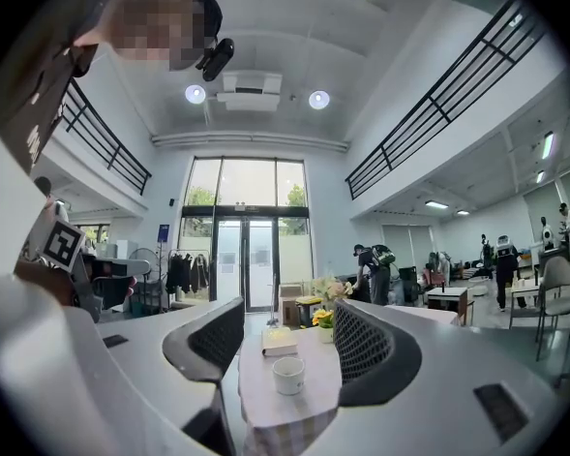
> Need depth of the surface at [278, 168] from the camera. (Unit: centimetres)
429.5 cm.
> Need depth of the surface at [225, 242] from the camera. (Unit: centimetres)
344.9 cm.
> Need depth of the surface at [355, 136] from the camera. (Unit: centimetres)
359.3 cm.
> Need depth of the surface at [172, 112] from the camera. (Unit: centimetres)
310.5 cm.
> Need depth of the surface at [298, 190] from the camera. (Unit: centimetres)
419.7 cm.
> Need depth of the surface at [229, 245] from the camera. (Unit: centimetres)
345.2 cm.
